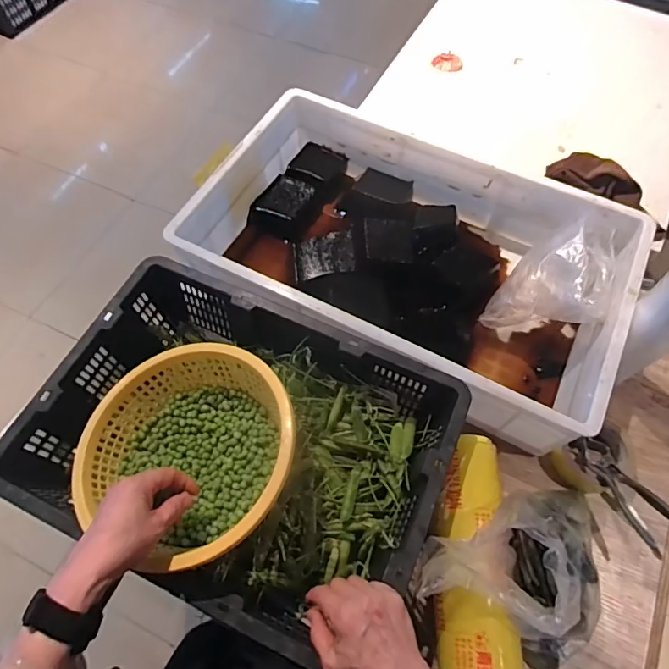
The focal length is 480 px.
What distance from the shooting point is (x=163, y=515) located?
0.453m

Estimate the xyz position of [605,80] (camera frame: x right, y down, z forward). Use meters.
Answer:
(0.554, -0.521, 0.978)

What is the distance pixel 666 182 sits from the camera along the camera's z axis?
843mm

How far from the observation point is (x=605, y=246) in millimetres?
728

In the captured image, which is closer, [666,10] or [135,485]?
[135,485]

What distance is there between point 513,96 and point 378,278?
1.693ft

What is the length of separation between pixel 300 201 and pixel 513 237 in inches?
15.06

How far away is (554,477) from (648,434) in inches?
6.40

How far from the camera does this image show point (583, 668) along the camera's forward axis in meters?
0.579

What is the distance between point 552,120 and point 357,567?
877 mm

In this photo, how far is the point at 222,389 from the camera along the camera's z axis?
62.2 centimetres

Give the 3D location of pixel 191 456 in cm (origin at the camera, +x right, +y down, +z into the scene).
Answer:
(-17.5, 15.0, 58.6)

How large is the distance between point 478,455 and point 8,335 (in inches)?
62.07

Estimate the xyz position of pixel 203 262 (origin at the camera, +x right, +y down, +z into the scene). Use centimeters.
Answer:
(-19.8, -10.8, 72.4)

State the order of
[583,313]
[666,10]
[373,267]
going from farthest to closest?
[666,10], [373,267], [583,313]

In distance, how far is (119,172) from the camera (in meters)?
1.695

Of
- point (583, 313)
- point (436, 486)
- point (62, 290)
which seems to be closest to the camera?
point (436, 486)

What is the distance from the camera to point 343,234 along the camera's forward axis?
815 mm

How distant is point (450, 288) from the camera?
0.782m

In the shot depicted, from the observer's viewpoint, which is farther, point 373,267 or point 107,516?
point 373,267

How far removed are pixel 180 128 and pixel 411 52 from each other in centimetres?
123.9

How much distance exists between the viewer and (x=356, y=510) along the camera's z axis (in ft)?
1.959

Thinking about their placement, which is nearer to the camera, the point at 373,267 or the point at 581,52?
the point at 373,267
